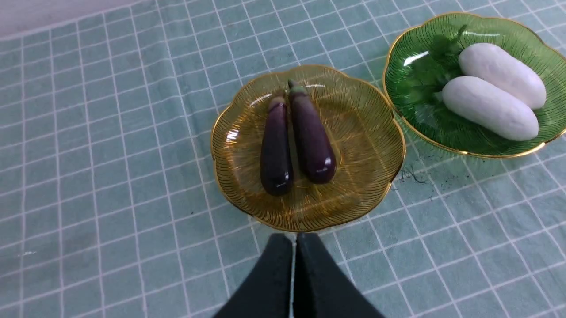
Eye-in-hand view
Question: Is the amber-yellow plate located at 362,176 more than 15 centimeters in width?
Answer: Yes.

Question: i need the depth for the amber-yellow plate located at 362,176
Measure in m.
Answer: 0.520 meters.

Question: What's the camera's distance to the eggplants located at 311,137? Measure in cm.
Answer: 50.4 centimeters.

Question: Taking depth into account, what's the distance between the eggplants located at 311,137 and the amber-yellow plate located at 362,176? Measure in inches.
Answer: 3.4 inches.

